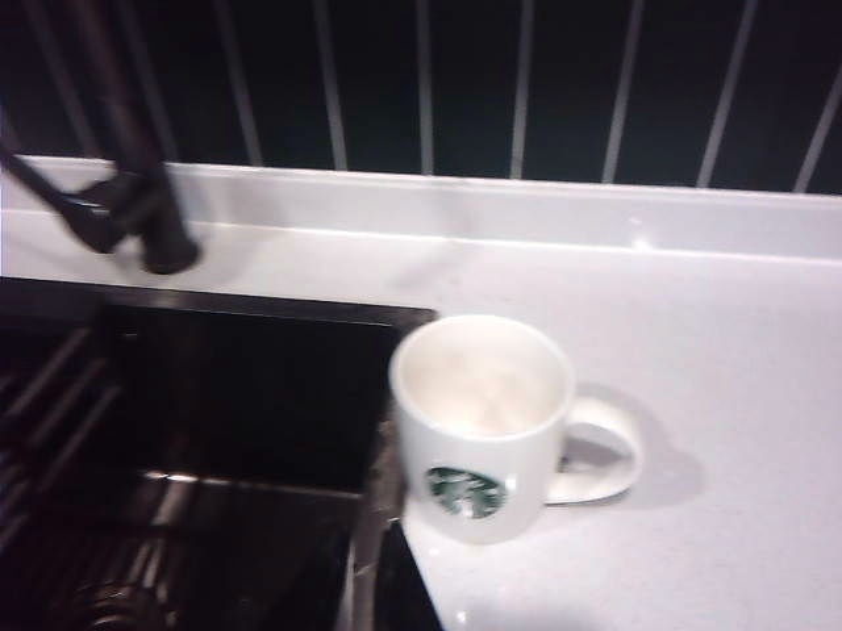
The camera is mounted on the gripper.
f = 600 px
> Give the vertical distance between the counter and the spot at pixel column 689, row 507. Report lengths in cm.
About 0.0cm
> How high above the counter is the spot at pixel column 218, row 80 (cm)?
About 13.1cm
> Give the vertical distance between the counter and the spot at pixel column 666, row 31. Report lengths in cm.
About 17.9cm
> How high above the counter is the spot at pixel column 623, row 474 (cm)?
About 4.0cm
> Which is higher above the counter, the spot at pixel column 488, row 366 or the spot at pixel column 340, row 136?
The spot at pixel column 340, row 136
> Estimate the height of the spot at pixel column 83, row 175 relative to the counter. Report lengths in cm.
About 4.3cm
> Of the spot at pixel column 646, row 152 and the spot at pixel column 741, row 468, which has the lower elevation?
The spot at pixel column 741, row 468
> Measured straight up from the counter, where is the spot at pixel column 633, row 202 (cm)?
About 4.8cm
